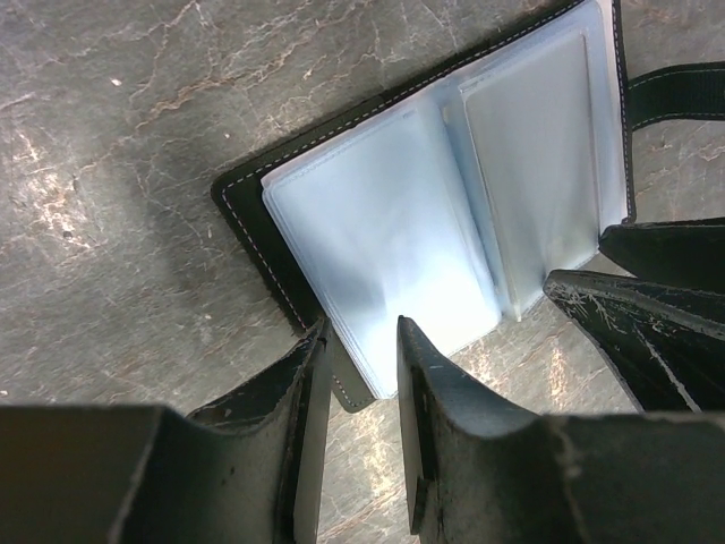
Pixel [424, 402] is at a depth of 8.3 cm.
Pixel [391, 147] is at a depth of 13.8 cm.
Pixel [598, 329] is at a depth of 16.1 cm.
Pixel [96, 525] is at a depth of 2.9 cm.
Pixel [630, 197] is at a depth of 19.6 cm.
